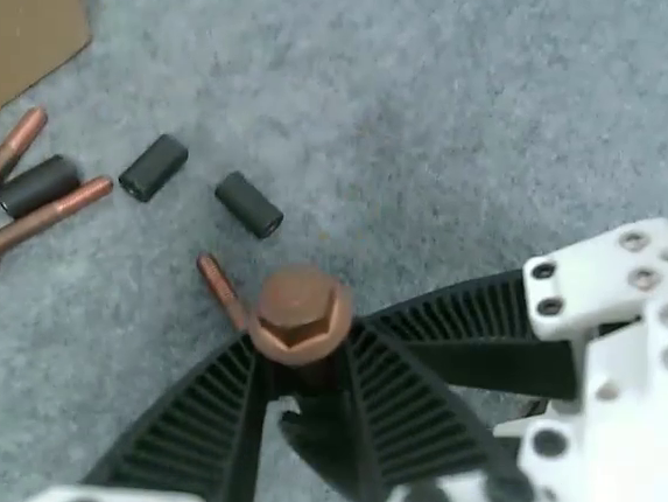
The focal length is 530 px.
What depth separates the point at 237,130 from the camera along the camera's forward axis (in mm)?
302

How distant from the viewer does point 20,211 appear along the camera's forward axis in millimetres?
244

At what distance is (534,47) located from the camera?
0.39m

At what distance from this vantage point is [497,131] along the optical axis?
0.35 meters

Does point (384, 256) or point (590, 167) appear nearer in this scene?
point (384, 256)

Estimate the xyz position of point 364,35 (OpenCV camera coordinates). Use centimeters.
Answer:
(2.1, -14.6, 35.6)

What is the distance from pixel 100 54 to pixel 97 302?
151 mm

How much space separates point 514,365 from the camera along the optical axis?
0.12m

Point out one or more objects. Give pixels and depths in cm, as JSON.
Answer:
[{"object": "bolt", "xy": [299, 309], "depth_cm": 10.0}]

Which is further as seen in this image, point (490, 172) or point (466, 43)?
point (466, 43)

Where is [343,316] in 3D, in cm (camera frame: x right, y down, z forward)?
(0.2, 1.3, 10.5)

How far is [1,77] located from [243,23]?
0.470 ft

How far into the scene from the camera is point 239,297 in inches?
10.36

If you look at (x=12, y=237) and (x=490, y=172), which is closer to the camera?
(x=12, y=237)

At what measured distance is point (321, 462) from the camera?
13.1 cm

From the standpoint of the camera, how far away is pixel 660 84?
15.87 inches

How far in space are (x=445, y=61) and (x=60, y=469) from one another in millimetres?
325

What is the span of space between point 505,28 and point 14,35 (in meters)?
0.32
